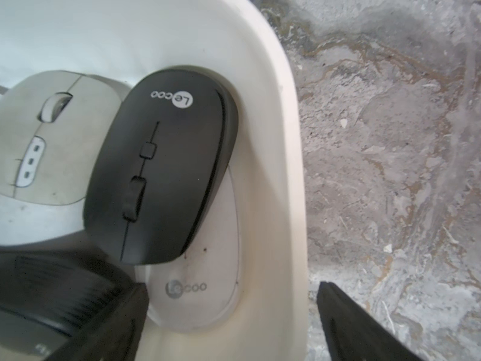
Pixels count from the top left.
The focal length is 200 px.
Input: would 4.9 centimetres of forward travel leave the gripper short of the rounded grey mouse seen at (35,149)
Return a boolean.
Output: false
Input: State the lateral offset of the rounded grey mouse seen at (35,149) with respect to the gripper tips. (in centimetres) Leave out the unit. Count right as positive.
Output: -9.8
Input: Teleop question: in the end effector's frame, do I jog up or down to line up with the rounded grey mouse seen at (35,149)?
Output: up
